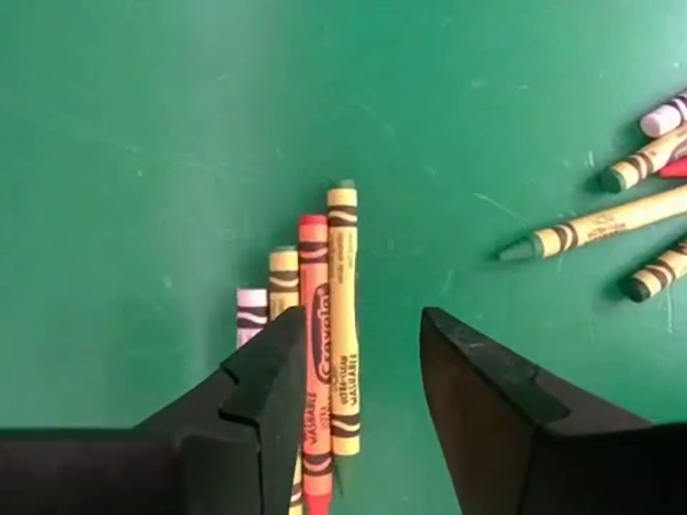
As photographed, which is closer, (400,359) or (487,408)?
(487,408)

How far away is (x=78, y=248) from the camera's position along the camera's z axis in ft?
0.430

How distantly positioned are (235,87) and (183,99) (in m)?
0.016

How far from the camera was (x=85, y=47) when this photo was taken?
134mm

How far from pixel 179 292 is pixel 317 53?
84mm

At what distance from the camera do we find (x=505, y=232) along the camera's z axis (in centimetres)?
15.0

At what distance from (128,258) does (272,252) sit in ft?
0.138

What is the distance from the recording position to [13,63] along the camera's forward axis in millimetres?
131

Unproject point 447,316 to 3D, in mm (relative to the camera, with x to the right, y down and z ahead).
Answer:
(22, 13, 102)

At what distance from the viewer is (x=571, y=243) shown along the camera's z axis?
0.480 feet

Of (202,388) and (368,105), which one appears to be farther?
(368,105)

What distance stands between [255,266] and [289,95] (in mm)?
53

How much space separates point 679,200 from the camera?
152 mm

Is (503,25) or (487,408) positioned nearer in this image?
(487,408)

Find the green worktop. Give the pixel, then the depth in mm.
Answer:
(89,170), 133 mm

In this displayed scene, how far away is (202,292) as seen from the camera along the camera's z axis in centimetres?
13.6

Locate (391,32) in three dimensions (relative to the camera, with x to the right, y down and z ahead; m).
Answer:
(0.015, -0.071, 0.147)

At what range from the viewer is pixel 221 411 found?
0.061m
